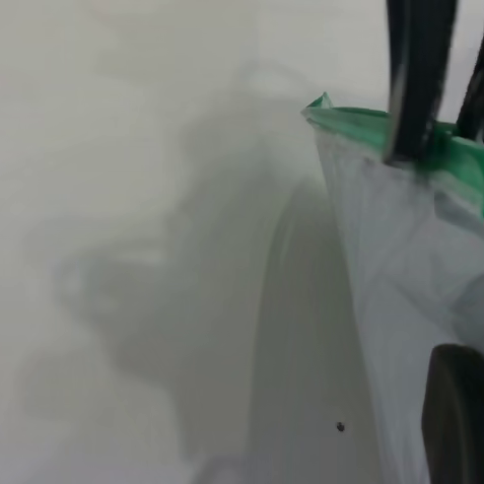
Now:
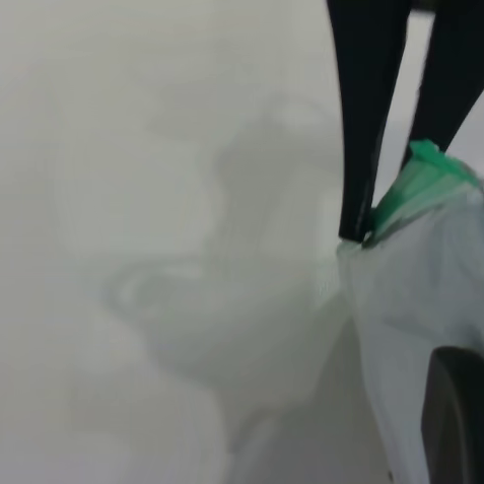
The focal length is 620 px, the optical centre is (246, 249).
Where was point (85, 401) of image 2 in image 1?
[12, 354]
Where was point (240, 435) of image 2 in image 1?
[181, 390]
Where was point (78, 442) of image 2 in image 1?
[3, 398]
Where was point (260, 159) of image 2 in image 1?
[210, 104]
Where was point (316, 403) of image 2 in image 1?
[261, 358]
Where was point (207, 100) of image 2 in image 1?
[154, 39]
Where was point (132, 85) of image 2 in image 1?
[72, 18]
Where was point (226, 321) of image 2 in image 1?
[170, 272]
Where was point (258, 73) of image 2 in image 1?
[210, 13]
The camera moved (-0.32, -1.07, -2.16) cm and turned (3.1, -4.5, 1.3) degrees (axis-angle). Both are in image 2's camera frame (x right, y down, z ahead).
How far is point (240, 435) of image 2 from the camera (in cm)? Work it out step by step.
Same point in image 1: (181, 390)
Lens distortion: small
With the camera's turn undone = (181, 390) rotated by (-3.1, 4.5, -1.3) degrees = (233, 426)
Shift in y = 426 − 435 = -9 px, too small to triangulate
Depth ≈ 33.3 cm
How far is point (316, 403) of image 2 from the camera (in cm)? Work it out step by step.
Same point in image 1: (261, 358)
Lens distortion: small
With the camera's turn undone = (261, 358) rotated by (-3.1, 4.5, -1.3) degrees = (313, 393)
Shift in y = 393 − 403 = -10 px
Pixels from centre = 393 − 249 = 144 px
Depth = (focal length × move down − pixels from centre × move ahead) / shift = (620 × (-1.07) − 144 × (-2.16)) / (-10) = (-663.4 − (-311.04)) / (-10) = -352.36 / (-10) = 35.2 cm
